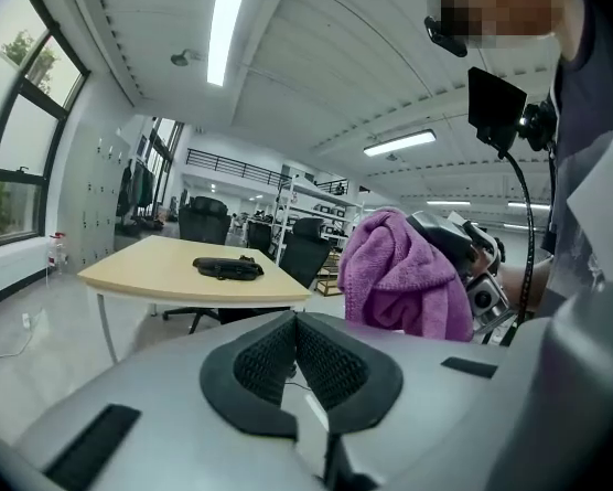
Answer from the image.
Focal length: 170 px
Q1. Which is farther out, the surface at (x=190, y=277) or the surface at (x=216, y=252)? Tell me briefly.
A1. Looks like the surface at (x=216, y=252).

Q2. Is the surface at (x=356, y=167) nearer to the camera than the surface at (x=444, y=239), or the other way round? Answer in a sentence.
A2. That's the surface at (x=444, y=239).

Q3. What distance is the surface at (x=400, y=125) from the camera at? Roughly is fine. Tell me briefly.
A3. About 180 centimeters.

